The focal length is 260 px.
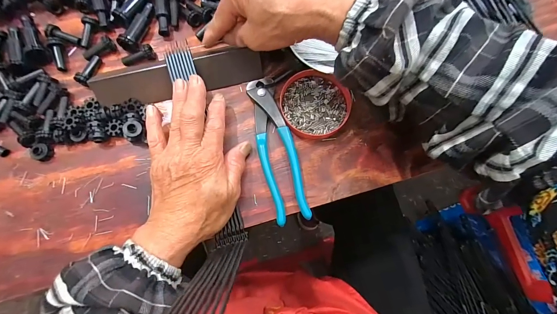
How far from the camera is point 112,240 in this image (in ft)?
0.897

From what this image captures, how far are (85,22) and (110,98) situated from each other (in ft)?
0.367

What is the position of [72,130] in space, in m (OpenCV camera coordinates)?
(-0.226, -0.029, 0.286)

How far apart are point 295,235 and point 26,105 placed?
887mm

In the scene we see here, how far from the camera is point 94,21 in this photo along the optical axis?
1.059 ft

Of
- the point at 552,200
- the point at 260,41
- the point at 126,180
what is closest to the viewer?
the point at 552,200

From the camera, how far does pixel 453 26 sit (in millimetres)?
186

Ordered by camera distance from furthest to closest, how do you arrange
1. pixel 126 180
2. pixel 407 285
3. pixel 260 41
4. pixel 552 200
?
1. pixel 407 285
2. pixel 126 180
3. pixel 260 41
4. pixel 552 200

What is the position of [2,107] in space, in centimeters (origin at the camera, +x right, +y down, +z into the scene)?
(-31.5, -5.6, 29.7)

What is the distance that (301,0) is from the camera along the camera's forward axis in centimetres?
21.2

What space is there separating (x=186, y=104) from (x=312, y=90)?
0.144 meters

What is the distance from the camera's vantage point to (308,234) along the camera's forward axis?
3.330 feet

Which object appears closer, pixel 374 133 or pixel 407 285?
pixel 374 133

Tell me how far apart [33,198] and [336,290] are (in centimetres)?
43.8

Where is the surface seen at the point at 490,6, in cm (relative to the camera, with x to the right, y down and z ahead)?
(27.0, -19.2, 33.3)

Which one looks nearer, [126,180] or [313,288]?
[126,180]

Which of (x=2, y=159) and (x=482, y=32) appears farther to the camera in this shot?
(x=2, y=159)

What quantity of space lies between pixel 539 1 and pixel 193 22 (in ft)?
1.510

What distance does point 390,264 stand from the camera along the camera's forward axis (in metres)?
0.467

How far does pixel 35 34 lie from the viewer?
0.319m

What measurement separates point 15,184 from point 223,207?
0.791ft

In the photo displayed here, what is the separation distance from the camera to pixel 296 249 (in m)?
1.015

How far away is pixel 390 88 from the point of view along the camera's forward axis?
0.202 meters
